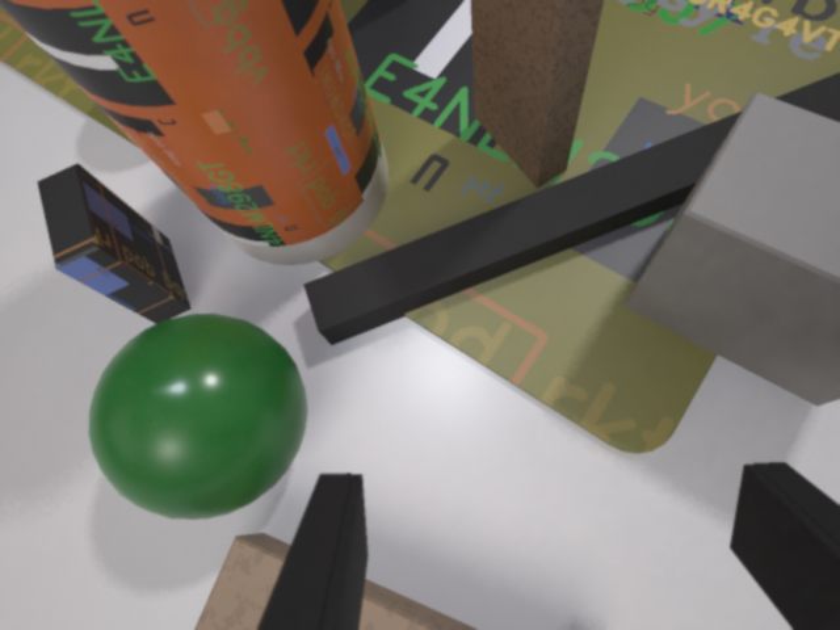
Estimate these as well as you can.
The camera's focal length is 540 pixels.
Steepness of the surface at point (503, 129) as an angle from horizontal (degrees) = 90
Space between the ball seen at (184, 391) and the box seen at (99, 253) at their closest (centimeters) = 2.2
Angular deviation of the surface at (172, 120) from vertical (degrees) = 0
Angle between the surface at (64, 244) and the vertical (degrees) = 90
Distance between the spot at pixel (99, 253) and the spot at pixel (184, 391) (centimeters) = 5.6
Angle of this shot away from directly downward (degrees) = 21
